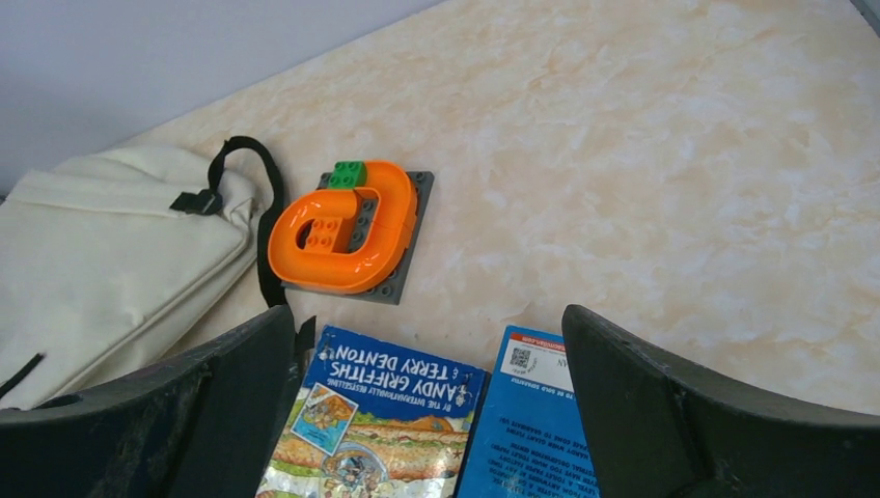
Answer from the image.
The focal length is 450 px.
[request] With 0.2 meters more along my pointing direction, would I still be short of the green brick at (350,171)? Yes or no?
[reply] Yes
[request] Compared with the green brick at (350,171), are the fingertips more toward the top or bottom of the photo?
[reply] The fingertips are nearer the bottom of the photo than the green brick at (350,171).
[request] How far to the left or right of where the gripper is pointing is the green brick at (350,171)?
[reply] 8.1 centimeters left, roughly.
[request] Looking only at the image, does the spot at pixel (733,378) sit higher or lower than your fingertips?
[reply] The spot at pixel (733,378) is lower in the image.
